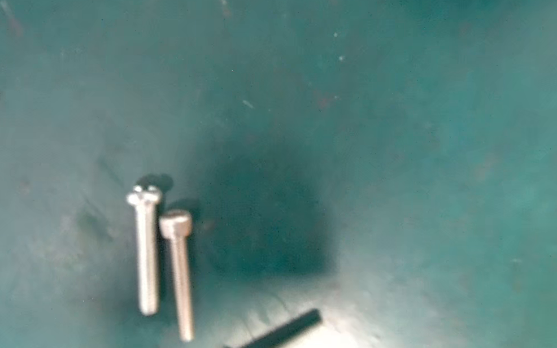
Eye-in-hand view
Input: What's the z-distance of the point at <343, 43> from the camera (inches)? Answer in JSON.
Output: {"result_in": 4.1}
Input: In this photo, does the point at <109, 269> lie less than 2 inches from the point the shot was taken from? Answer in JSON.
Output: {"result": false}
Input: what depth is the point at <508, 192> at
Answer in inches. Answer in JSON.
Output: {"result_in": 4.7}
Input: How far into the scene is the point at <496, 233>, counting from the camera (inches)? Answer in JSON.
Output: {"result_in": 4.7}
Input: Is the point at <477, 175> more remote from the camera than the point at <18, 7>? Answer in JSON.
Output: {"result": true}
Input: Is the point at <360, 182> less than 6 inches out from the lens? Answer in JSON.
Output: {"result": true}
